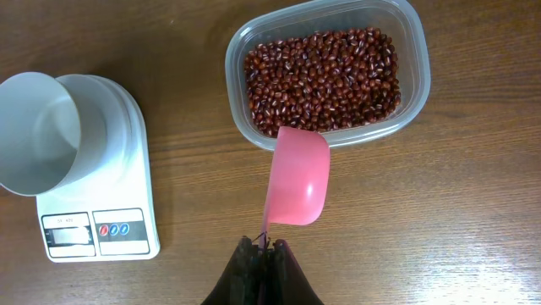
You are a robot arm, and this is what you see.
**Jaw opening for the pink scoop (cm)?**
2.3 cm

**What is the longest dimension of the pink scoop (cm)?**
3.9 cm

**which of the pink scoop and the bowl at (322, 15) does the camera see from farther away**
the bowl

